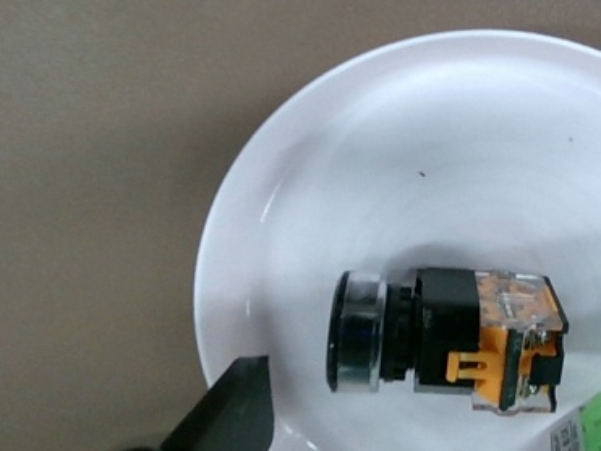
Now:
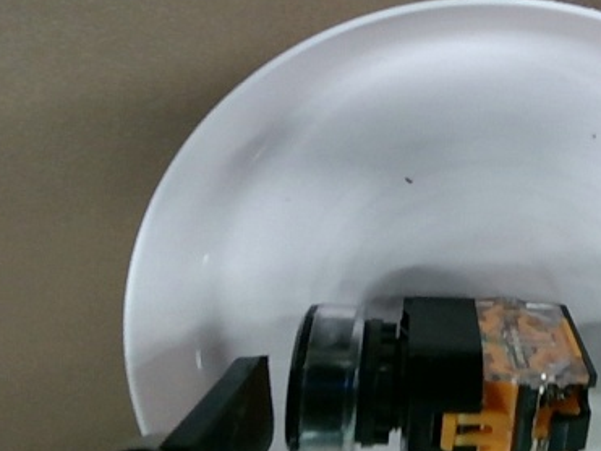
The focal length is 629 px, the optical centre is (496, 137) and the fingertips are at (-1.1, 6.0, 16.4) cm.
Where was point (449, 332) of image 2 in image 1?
[453, 291]
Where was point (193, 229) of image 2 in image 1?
[248, 214]
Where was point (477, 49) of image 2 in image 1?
[477, 70]
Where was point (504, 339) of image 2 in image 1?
[497, 299]
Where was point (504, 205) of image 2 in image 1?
[498, 194]
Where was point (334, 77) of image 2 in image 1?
[364, 91]
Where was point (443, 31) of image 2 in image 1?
[451, 56]
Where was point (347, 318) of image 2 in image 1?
[373, 281]
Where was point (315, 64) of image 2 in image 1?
[349, 81]
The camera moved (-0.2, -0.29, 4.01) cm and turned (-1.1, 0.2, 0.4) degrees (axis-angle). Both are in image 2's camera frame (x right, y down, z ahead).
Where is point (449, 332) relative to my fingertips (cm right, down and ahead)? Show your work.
In image 1: (453, 291)
Lens distortion: small
Corrected for the turn = (453, 291) rotated by (1.1, -0.2, -0.4) degrees = (452, 279)
Parallax in y = 279 - 332 = -53 px
Pixels from centre = 279 - 137 = 142 px
Depth = (focal length · move down - pixels from centre · move ahead) / parallax = (629 · (-0.29) - 142 · 4.01) / (-53) = (-182.41 - 569.42) / (-53) = -751.83 / (-53) = 14.2 cm
Right of the camera = (x - centre x) · depth / focal length = (449 - 496) · 14.2 / 629 = -1.1 cm
Down from the camera = (y - centre y) · depth / focal length = (332 - 137) · 14.2 / 629 = 4.4 cm
Offset = (right, down, depth) - fingertips = (-1.1, 4.4, 14.2) - (-1.1, 6.0, 16.4) = (0.0, -1.6, -2.2) cm
Is that point where the fingertips would close? maybe
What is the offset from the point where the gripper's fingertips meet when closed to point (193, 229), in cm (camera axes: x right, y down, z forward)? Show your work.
In image 1: (248, 214)
Lens distortion: small
Corrected for the turn = (248, 214) rotated by (1.1, -0.2, -0.4) degrees = (247, 204)
Parallax in x = 247 - 193 = 54 px
Pixels from centre = 247 - 496 = -249 px
Depth = (focal length · move right - pixels from centre · move ahead) / parallax = (629 · (-0.2) - (-249) · 4.01) / 54 = (-125.8 - (-998.49)) / 54 = 872.69 / 54 = 16.2 cm
Right of the camera = (x - centre x) · depth / focal length = (193 - 496) · 16.2 / 629 = -7.8 cm
Down from the camera = (y - centre y) · depth / focal length = (229 - 137) · 16.2 / 629 = 2.4 cm
Offset = (right, down, depth) - fingertips = (-7.8, 2.4, 16.2) - (-1.1, 6.0, 16.4) = (-6.7, -3.6, -0.2) cm
Is that point where the fingertips would close? no
